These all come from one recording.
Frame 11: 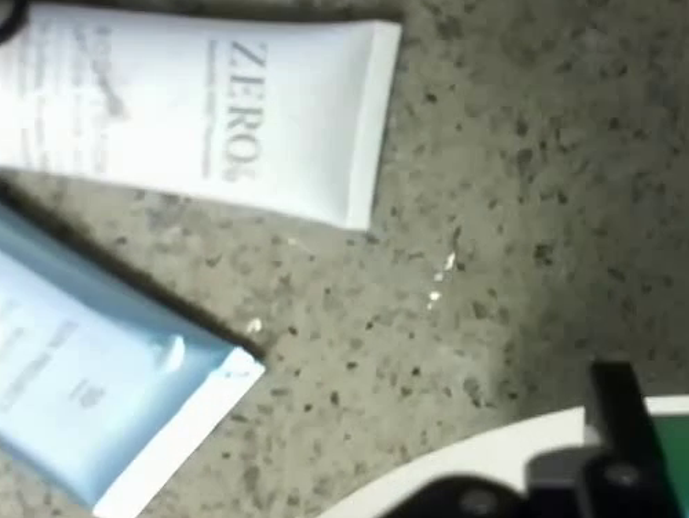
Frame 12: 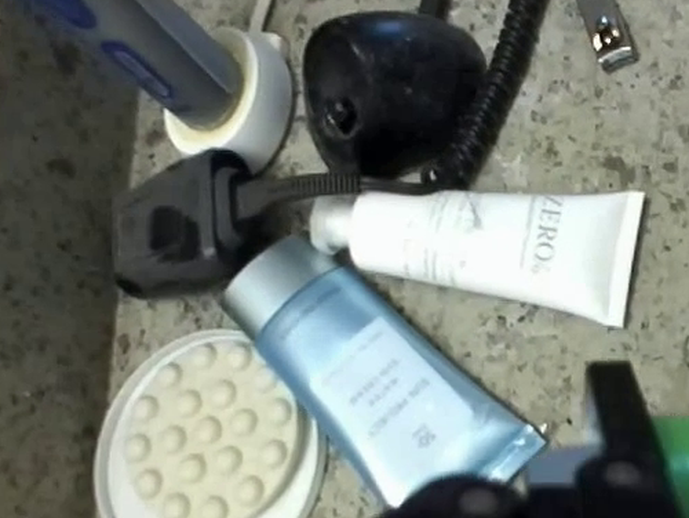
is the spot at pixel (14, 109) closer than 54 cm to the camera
Yes

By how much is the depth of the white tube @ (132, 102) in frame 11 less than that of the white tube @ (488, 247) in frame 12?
13.3 cm

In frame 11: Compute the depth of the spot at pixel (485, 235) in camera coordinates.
23.0 cm

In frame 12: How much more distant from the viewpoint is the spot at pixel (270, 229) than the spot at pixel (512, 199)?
5.2 cm

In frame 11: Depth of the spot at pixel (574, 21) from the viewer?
20.8 cm

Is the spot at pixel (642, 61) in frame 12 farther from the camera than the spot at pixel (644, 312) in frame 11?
Yes

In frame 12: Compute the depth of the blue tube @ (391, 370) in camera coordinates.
33.7 cm

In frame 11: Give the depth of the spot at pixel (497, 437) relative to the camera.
25.6 cm

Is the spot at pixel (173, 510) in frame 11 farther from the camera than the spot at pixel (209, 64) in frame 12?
No

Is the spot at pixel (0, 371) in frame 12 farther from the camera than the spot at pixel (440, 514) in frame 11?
Yes

